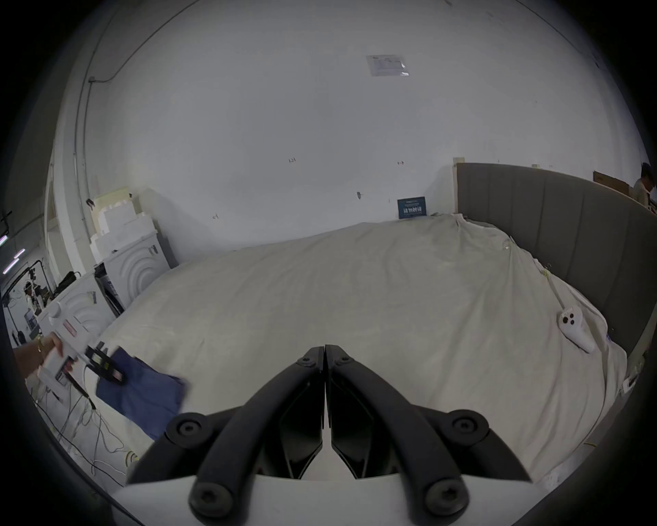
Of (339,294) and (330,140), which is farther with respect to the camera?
(330,140)

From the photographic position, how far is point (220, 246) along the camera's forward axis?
1302mm

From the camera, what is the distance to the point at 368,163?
99.2 centimetres

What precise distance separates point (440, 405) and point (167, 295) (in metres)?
1.14

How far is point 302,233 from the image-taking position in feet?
3.97

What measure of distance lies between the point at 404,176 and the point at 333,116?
53.0 cm

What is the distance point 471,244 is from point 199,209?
1.62m

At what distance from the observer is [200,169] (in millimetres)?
1053

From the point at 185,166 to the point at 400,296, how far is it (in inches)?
61.38

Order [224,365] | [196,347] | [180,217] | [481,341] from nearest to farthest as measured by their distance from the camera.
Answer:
[481,341]
[224,365]
[196,347]
[180,217]

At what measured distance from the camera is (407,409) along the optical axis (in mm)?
50

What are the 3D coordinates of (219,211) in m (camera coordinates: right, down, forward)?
(-0.754, -0.359, 1.185)

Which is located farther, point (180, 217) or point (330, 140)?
point (180, 217)

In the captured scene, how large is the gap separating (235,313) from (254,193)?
0.85 m

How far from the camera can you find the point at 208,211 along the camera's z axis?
1.19m

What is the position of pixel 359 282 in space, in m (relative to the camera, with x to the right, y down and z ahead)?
(0.092, 0.054, 0.570)

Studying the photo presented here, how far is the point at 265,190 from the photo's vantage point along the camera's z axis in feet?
3.63

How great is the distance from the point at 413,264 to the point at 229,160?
1205mm

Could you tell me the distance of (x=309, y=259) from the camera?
31.60 inches

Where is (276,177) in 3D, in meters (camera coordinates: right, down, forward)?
(-0.314, -0.516, 1.068)

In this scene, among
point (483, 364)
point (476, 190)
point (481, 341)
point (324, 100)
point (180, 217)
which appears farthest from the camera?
point (180, 217)

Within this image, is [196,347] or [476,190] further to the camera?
[476,190]

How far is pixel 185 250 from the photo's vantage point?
134.9cm
